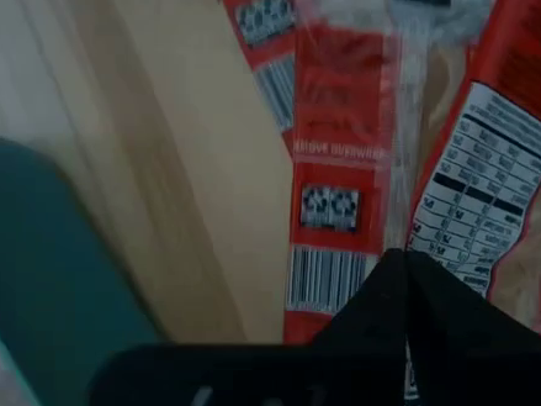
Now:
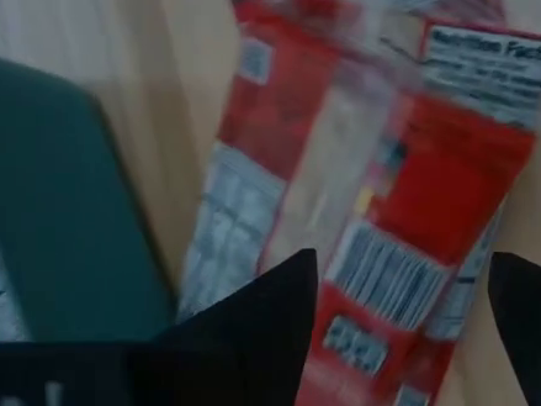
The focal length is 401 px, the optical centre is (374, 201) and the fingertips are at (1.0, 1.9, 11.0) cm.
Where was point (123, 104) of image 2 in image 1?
[92, 165]
